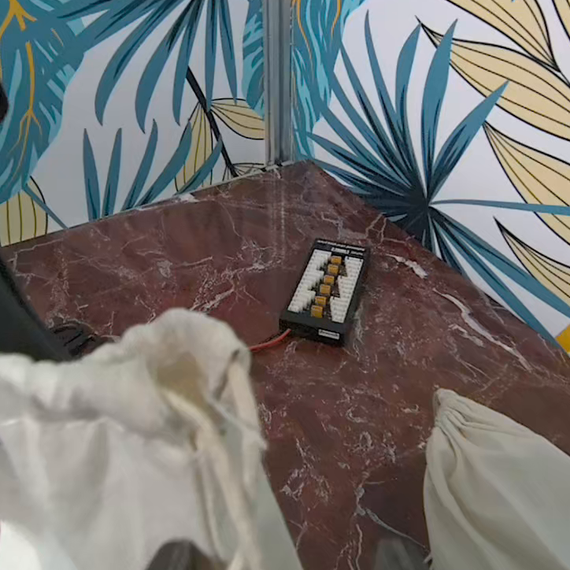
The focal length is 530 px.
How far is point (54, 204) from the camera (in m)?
0.738
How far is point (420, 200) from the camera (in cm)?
64.4
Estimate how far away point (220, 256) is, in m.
0.641
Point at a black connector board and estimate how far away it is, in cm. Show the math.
Position in the image: (320, 310)
Edges: (297, 282), (358, 300)
Apparent span = √((358 - 297)² + (300 - 282)²) = 64 px
Real span ≈ 6.8 cm
Depth = focal length · real span / apparent span = 530 · 6.8 / 64 = 56.3 cm
